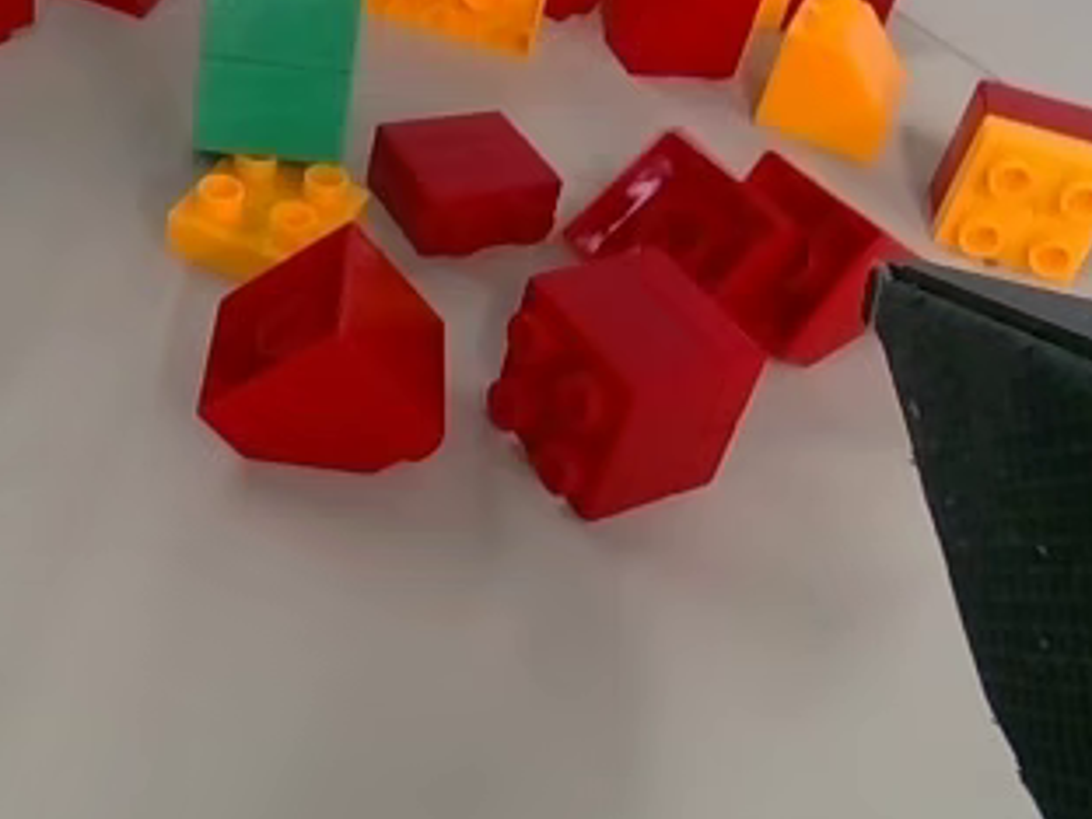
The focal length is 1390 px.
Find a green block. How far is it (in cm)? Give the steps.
Position in the image: (295, 19)
Endpoints: (209, 1), (363, 13)
Size in the image = sqrt((363 - 209)**2 + (13 - 1)**2) = 154 px
True size ~ 3.1 cm
Depth = focal length * true size / size in the image = 1390 * 3.1 / 154 = 28.0 cm
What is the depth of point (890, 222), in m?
0.32
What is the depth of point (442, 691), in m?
0.20
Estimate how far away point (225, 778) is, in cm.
18.7
